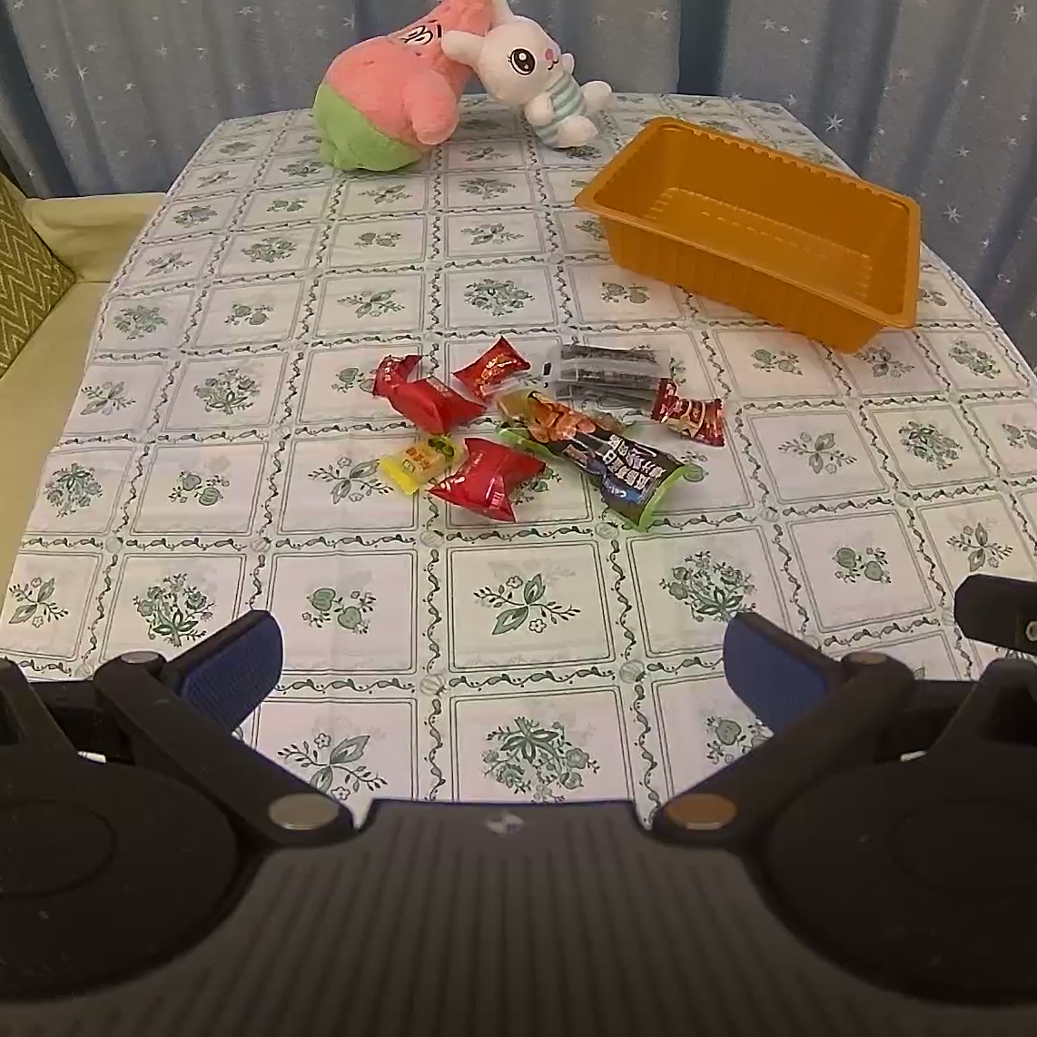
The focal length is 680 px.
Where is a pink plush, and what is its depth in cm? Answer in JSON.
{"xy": [397, 81], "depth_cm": 57.5}
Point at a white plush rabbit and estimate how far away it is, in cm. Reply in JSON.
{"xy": [518, 60], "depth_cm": 59.8}
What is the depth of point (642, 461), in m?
0.381
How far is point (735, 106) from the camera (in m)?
0.796
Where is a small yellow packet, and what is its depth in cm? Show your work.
Pixel: (432, 458)
Endpoints: (388, 479), (461, 447)
Size in pixels = √((461 - 388)² + (479 - 447)²) = 80 px
Physical size ≈ 4.9 cm
Depth = focal length × physical size / size in pixels = 680 × 4.9 / 80 = 41.7 cm
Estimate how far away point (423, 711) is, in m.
0.315
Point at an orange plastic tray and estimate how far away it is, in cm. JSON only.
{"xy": [801, 244], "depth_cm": 56.8}
